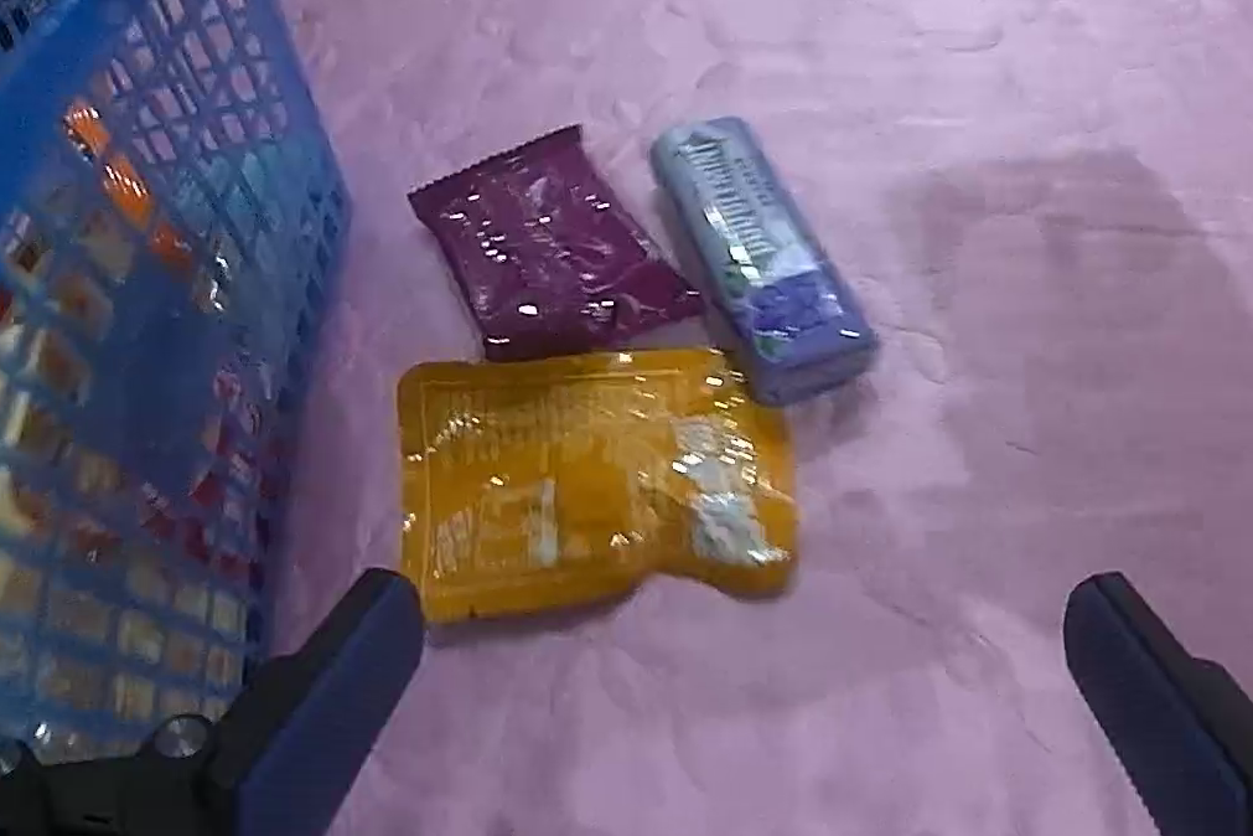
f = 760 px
**Reading the image from right to left, which do you come to first, the lavender pack or the purple foil packet near x=549, y=252?
A. the purple foil packet
B. the lavender pack**
B. the lavender pack

**An arm moving in from the image's left side grabs the first object it reaches horizontally. Which is it, the lavender pack or the purple foil packet near x=549, y=252?
A. the lavender pack
B. the purple foil packet**
B. the purple foil packet

